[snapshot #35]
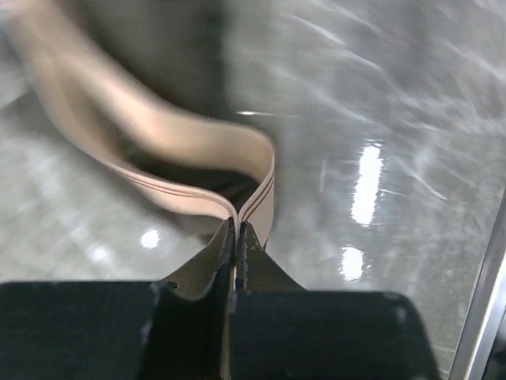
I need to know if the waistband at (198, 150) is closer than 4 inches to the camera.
No
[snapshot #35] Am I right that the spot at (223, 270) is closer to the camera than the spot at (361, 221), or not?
Yes
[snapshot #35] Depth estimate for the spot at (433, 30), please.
About 6.5 inches.
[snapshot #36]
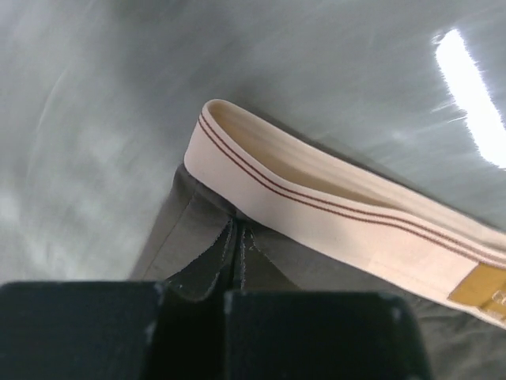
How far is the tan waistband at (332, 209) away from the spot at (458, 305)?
Best guess: 3.0 inches.
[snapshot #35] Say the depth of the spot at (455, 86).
It's about 6.7 inches away.
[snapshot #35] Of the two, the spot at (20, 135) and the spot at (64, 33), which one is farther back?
Looks like the spot at (20, 135).
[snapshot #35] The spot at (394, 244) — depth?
It's about 7.7 inches away.
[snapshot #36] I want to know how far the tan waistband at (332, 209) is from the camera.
About 5.1 inches.
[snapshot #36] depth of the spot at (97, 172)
The camera is 6.0 inches from the spot at (97, 172).
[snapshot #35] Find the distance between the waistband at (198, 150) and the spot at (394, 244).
Approximately 5.4 inches.
